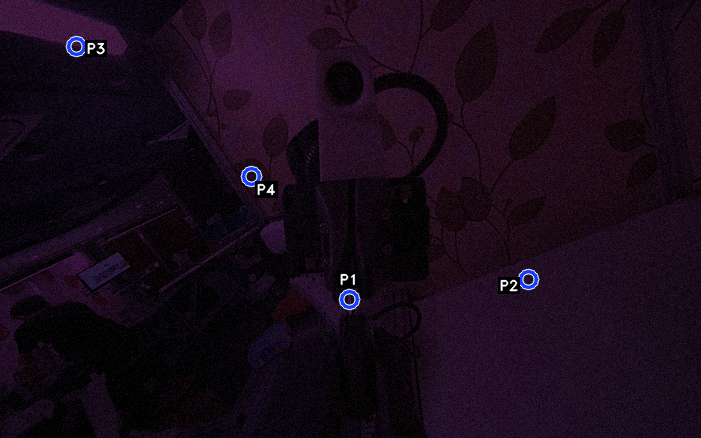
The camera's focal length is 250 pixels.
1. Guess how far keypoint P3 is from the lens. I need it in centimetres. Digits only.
46.9
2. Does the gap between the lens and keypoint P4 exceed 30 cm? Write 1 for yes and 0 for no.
1
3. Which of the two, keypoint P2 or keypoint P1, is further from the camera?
keypoint P2
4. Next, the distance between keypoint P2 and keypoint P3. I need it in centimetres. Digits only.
106.5
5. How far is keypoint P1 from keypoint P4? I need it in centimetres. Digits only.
74.3
